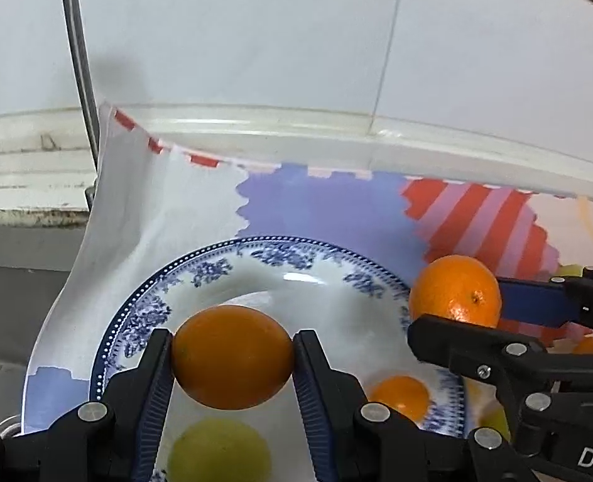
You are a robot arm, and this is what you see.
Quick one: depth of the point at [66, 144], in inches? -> 12.1
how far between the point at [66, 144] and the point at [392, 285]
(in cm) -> 30.9
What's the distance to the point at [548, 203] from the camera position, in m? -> 0.396
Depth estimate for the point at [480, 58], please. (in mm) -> 303
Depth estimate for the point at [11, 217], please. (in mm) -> 286
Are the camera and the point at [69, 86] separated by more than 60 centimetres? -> No.
